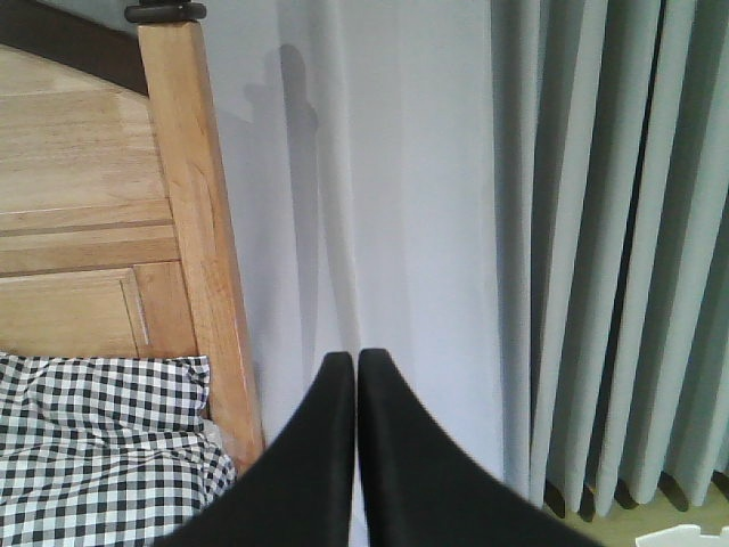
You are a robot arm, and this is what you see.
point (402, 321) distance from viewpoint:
893 mm
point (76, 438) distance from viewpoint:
718 mm
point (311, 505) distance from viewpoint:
66 mm
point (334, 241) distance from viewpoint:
835 mm
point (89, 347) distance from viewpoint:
796 mm
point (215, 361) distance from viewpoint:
799 mm
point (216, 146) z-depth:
732 mm
